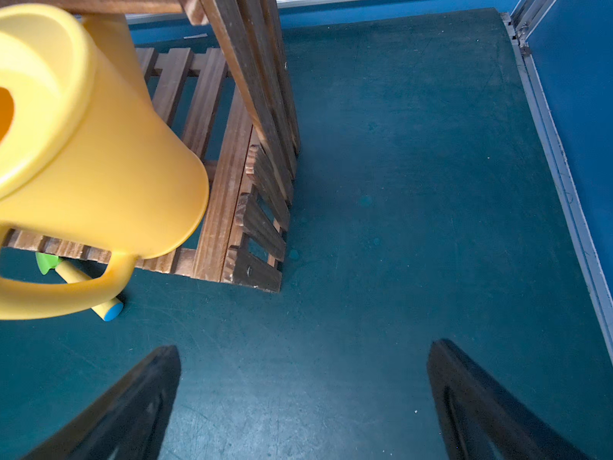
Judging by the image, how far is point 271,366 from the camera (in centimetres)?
31.0

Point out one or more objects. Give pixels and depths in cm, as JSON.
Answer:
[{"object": "green trowel", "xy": [46, 262], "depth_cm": 33.9}]

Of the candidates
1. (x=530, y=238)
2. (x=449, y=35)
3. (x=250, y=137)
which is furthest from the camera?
(x=449, y=35)

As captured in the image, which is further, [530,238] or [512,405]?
[530,238]

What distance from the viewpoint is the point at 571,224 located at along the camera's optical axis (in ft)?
1.115

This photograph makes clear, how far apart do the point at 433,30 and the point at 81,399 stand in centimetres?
71.5

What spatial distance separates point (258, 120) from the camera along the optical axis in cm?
18.5

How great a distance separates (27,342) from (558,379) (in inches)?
25.30

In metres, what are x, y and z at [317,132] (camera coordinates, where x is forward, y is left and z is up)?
(0.392, -0.015, 0.140)

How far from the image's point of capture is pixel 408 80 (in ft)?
1.343

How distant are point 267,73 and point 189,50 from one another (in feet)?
0.432

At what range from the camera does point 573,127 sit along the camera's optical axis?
38.2 centimetres

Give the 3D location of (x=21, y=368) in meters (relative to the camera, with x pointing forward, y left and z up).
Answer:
(0.318, 0.374, -0.169)

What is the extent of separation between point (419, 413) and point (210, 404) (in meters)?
0.234

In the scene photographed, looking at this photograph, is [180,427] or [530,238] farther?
[530,238]

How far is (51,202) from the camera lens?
0.104 m

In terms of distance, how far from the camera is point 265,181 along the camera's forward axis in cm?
22.3

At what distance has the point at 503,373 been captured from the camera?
0.979ft
